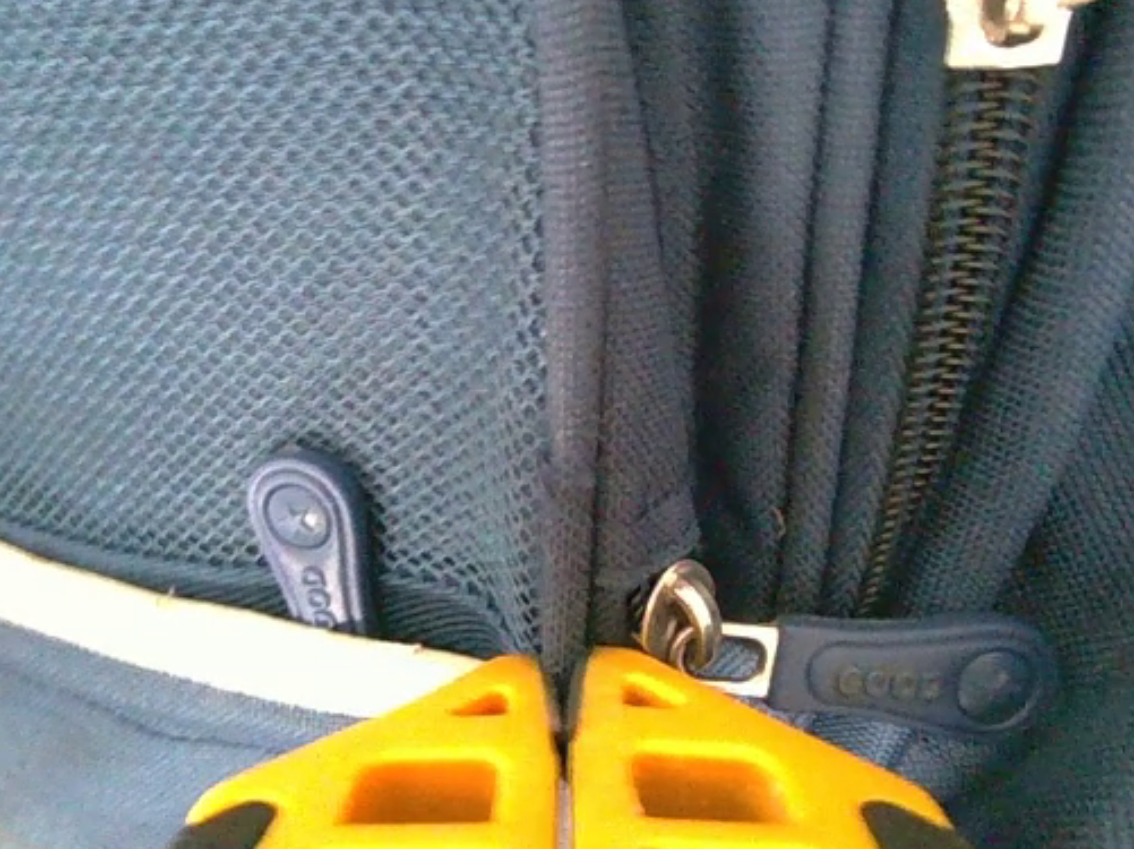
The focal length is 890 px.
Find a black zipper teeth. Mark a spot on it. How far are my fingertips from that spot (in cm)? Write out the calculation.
Where the fingertips would meet: at (569, 699), depth ≈ 9.4 cm
Black zipper teeth: at (988, 127), depth ≈ 8.1 cm
Ahead = object depth - fingertip depth = 8.1 - 9.4 = -1.3 cm
Right of the fingertips ≈ 3.8 cm
Down from the fingertips ≈ -5.7 cm
Straight-line distance = √(ahead² + right² + down²) = √((-1.3)² + 3.8² + (-5.7)²) = 7.0 cm
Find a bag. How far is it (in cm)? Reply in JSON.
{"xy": [555, 184], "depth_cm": 7.3}
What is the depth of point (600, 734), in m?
0.07
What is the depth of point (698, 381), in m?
0.10
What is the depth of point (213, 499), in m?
0.10
